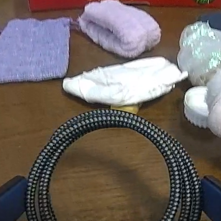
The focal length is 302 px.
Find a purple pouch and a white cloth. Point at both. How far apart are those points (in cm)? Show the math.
Purple pouch: at (28, 52), depth ≈ 33.8 cm
White cloth: at (125, 80), depth ≈ 26.3 cm
Offset across the image ≈ 11.7 cm
Depth offset = 33.8 - 26.3 = 7.5 cm
Straight-line distance = √(offset across the image² + depth offset²) = √(11.7² + 7.5²) = 13.9 cm
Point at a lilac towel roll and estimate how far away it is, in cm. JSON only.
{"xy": [121, 30], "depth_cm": 31.1}
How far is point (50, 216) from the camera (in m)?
0.131
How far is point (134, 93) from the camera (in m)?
0.250
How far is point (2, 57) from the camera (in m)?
0.324
